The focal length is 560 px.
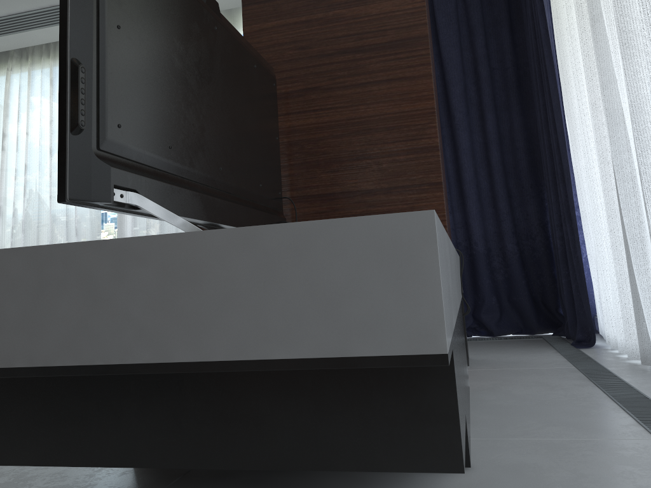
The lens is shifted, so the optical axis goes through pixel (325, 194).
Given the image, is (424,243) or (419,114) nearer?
(424,243)

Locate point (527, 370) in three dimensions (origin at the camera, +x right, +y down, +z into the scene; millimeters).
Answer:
(845, 738, 2350)

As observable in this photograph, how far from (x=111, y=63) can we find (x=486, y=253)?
3.00 metres

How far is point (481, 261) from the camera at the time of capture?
3.64m

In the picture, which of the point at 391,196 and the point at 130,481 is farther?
the point at 391,196

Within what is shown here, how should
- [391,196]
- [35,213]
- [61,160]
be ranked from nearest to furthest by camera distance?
1. [61,160]
2. [391,196]
3. [35,213]

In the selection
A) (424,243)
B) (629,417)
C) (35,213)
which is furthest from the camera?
(35,213)

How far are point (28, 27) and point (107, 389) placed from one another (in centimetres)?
427

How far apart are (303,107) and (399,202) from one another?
0.57 meters

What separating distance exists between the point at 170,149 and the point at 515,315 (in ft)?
9.65

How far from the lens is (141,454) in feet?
3.25

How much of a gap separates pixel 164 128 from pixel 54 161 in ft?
12.6

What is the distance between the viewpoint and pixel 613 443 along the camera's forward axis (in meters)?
1.32

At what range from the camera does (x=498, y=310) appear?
3597 mm

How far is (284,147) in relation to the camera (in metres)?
2.34

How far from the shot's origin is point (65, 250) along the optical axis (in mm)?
880

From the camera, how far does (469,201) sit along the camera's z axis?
3.71m

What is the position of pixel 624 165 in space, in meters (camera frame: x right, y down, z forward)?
(1.19, -0.11, 2.23)

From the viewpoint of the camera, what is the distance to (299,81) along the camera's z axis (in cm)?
237

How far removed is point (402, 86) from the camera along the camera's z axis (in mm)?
2253

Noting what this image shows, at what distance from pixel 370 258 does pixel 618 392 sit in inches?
59.3

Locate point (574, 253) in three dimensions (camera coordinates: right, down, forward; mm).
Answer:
(1341, 323, 3026)
